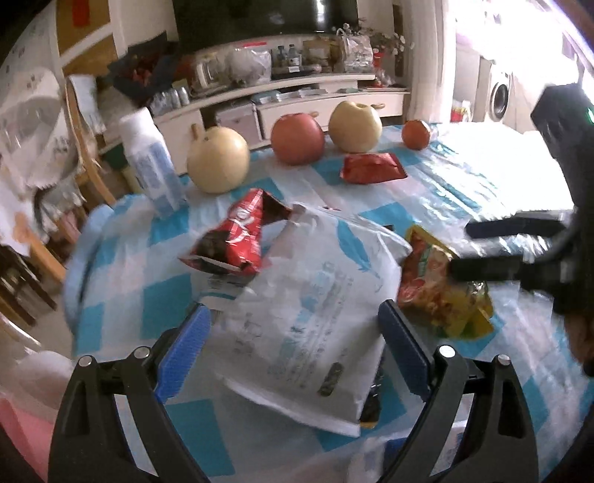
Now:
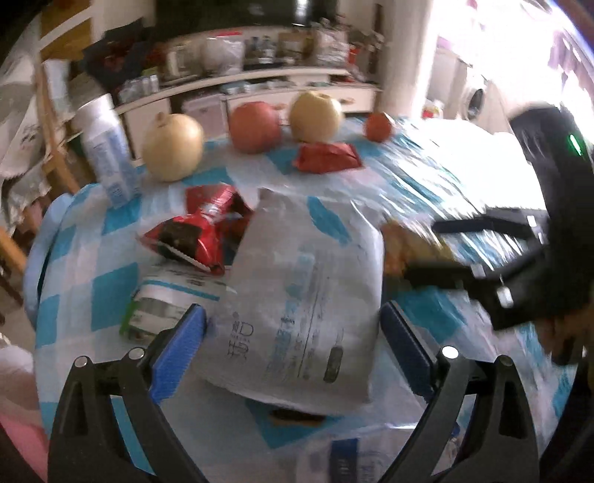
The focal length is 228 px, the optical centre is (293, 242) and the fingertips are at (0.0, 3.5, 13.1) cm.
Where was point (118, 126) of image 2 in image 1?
[161, 140]
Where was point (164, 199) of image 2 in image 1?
[213, 211]
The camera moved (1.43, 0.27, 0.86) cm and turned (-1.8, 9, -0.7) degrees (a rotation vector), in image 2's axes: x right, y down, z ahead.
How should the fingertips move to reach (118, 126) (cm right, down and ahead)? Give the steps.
In image 1: (161, 140)
Lens distortion: too large to triangulate
Depth ≈ 16.5 cm
Right of the camera ≈ -18.6 cm
Down from the camera ≈ -12.3 cm
Offset = (right, down, depth) - fingertips = (-18.6, -12.3, 16.5) - (0.0, 3.5, 13.1) = (-18.6, -15.8, 3.4) cm
Between the fingers? no
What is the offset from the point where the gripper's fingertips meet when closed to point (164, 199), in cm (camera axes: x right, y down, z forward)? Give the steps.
In image 1: (213, 211)
Lens distortion: too large to triangulate
Depth ≈ 22.1 cm
Right of the camera ≈ -14.3 cm
Down from the camera ≈ -4.7 cm
Offset = (right, down, depth) - fingertips = (-14.3, -4.7, 22.1) - (0.0, 3.5, 13.1) = (-14.3, -8.2, 9.0) cm
Between the fingers? no
